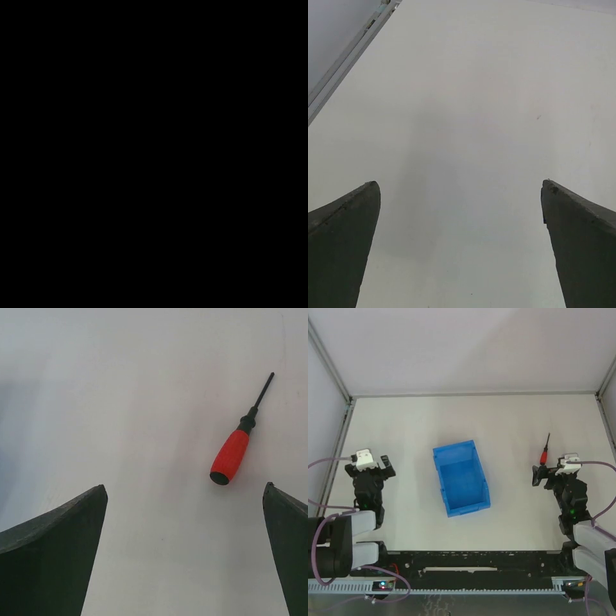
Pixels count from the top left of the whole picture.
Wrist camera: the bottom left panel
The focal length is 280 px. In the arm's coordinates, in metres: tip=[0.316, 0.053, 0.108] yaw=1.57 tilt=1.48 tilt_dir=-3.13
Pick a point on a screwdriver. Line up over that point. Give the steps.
Screwdriver: pixel (231, 454)
Spot straight below the gripper: (199, 546)
Error right in the image ≈ 0.033 m
Error up in the image ≈ 0.075 m
Image right, in the arm's axes = (cos(yaw), sin(yaw)) = (cos(1.57), sin(1.57)) = (0.001, 1.000)
Image up, in the arm's axes = (-sin(yaw), cos(yaw)) = (-1.000, 0.001)
Move = error right × image right + error up × image up = 0.033 × (0.001, 1.000) + 0.075 × (-1.000, 0.001) = (-0.075, 0.033) m
New position = tip + move = (0.316, 0.053) + (-0.075, 0.033) = (0.241, 0.086) m
Length of the move = √((-0.075)² + 0.033²) = 0.082 m
Lined up before moving (within 0.02 m)? 0.082 ≥ 0.02, so no
